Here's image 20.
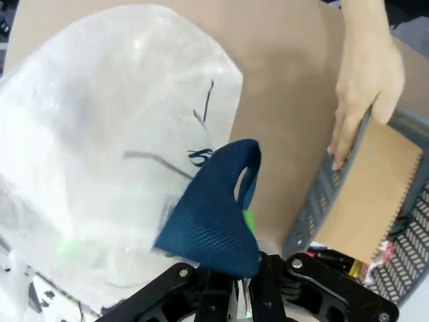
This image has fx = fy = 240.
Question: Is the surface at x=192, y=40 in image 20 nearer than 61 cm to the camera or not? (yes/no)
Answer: yes

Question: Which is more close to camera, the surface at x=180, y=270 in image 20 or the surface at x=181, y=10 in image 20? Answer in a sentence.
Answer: Pretty sure it's the surface at x=180, y=270 in image 20.

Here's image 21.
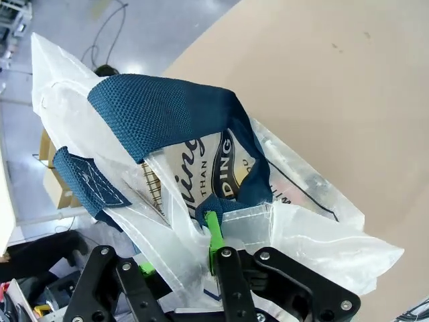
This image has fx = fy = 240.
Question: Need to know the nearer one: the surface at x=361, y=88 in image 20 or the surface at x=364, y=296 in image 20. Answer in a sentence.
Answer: The surface at x=364, y=296 in image 20 sits closer.

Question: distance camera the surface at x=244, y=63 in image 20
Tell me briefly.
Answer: 34.1 cm.

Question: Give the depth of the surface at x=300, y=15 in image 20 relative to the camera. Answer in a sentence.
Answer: I'd say 29.9 cm.

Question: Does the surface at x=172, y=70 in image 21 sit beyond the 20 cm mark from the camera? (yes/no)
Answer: yes

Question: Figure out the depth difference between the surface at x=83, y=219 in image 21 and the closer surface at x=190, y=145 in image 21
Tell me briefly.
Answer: 180.4 cm behind.

